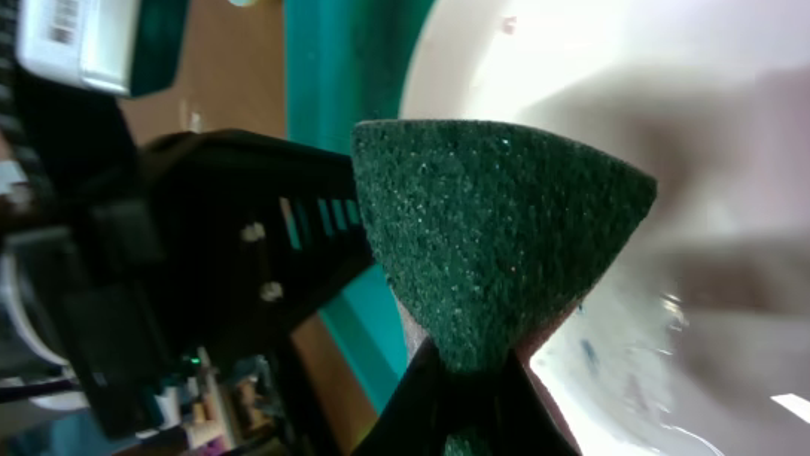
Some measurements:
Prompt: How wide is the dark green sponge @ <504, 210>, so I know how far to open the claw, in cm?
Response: 4 cm

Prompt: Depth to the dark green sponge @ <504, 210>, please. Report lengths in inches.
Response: 3 in

